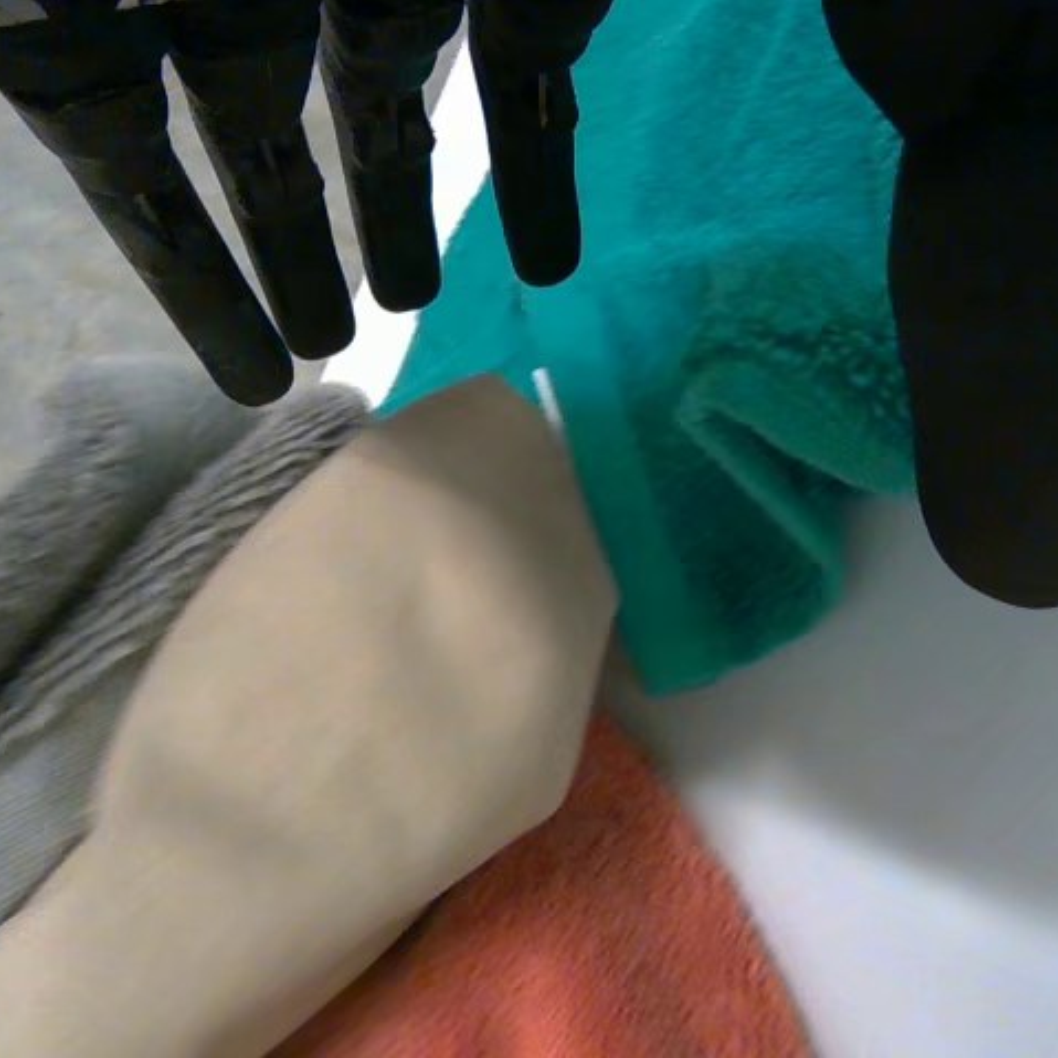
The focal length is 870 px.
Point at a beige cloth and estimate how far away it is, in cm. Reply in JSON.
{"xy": [358, 714], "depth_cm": 11.6}
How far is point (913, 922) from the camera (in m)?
0.124
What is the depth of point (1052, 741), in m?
0.122
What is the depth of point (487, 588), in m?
0.121
